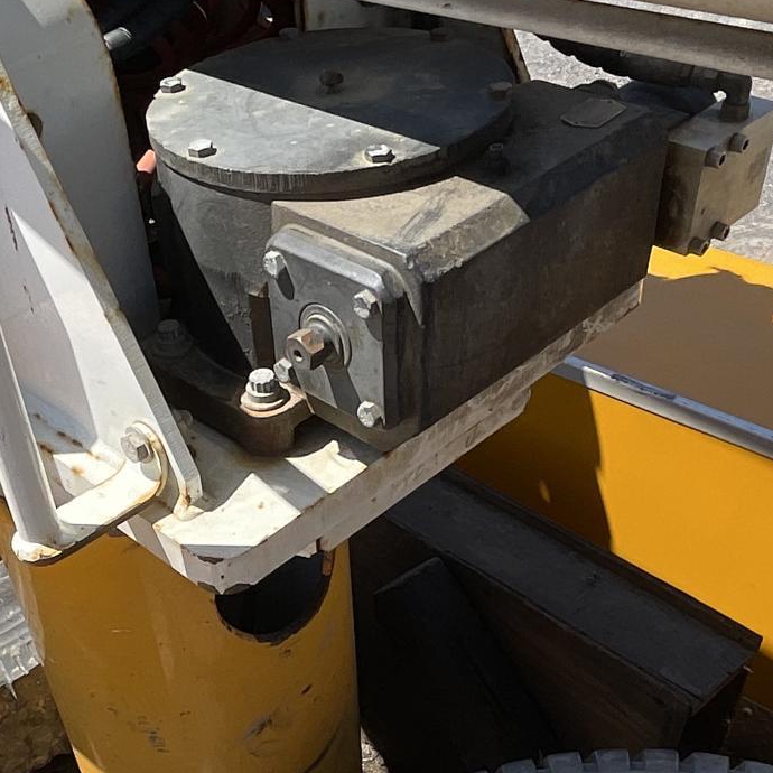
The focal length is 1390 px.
Question: Which one is farther, camera-wise: the black rotation housing at (x=396, y=216) or the yellow pedestal post at (x=203, y=732)?
Answer: yellow pedestal post

Question: Which is the more faraway one, the spot at (x=413, y=305) or the spot at (x=683, y=403)?
Answer: spot at (x=683, y=403)

Question: Report the depth value at the spot at (x=335, y=199). [m] Number only.
Answer: 1.18

Question: Camera distance of the spot at (x=708, y=186)? [m] Number only.
Answer: 1.25

